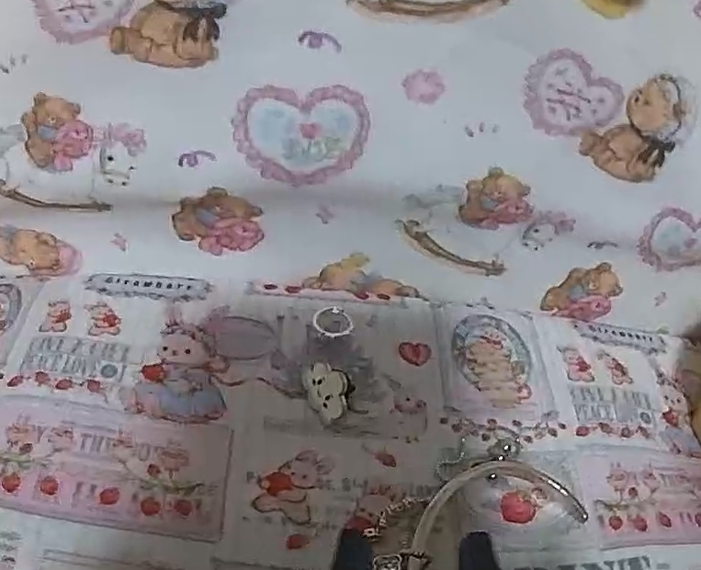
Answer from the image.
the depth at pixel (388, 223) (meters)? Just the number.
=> 0.175
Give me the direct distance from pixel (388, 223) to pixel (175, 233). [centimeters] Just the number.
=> 6.9
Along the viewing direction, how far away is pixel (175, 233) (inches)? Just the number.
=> 7.1
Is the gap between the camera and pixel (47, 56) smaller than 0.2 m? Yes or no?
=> yes
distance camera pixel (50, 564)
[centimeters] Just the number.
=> 10.6
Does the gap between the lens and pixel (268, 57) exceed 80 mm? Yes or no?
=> yes
